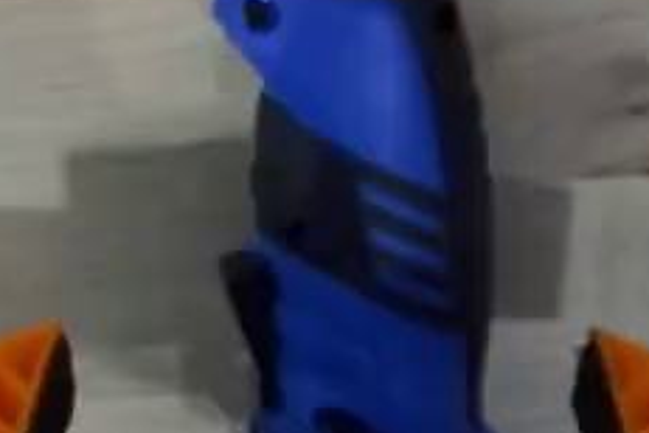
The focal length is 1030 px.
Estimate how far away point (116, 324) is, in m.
0.24
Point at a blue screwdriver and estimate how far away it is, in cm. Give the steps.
Location: (358, 282)
Opposite edges: (261, 394), (480, 386)
Apparent size = √((480 − 261)² + (394 − 386)²) = 219 px
Real size ≈ 4.5 cm
Distance from the camera = focal length × real size / apparent size = 1030 × 4.5 / 219 = 21.2 cm
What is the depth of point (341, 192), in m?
0.19
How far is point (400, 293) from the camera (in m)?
0.20
